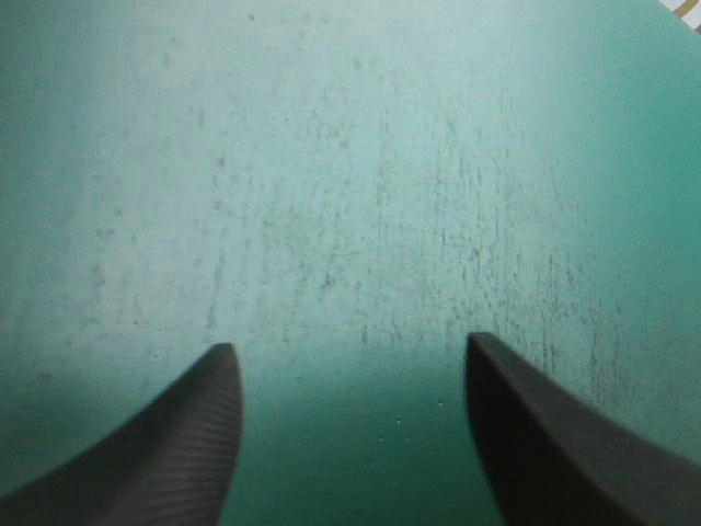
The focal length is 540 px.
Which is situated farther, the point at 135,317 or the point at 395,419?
the point at 395,419

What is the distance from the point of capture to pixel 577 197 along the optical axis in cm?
41.4

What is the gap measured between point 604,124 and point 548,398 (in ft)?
1.422

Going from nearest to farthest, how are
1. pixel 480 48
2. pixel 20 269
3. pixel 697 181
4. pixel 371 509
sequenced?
pixel 20 269 → pixel 371 509 → pixel 480 48 → pixel 697 181

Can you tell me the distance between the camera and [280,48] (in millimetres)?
292

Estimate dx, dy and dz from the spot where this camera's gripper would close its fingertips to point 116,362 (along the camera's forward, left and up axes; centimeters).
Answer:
(9.2, 9.1, -1.8)

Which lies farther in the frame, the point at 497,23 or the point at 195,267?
the point at 497,23

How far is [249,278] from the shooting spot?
0.823 feet

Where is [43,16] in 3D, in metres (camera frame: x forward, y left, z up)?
(0.227, 0.125, 0.091)

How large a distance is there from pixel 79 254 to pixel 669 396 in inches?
16.70

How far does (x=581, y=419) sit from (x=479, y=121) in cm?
31.3

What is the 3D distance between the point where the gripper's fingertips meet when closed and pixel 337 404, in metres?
0.150

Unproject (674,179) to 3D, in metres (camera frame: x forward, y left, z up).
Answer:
(0.507, -0.304, 0.053)

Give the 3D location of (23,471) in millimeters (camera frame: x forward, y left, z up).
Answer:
(188, 111, -81)

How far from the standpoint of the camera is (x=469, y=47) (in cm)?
38.4

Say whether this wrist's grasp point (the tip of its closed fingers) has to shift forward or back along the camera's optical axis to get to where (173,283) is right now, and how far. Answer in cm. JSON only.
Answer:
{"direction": "forward", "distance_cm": 11.1}

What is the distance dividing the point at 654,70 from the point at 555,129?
199 millimetres

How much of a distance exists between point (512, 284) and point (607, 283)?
0.348 ft

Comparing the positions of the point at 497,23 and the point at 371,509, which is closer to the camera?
the point at 371,509

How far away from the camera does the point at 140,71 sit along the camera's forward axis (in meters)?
0.245

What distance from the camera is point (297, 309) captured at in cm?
26.2

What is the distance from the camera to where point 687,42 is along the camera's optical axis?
1.962 ft

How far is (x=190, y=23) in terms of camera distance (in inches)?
10.42

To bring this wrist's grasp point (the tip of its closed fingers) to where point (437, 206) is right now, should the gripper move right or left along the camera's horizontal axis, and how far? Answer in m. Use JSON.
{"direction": "right", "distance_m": 0.054}

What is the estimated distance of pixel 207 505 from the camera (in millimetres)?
86

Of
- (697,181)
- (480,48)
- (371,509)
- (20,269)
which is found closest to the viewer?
(20,269)

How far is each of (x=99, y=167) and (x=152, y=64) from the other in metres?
0.057
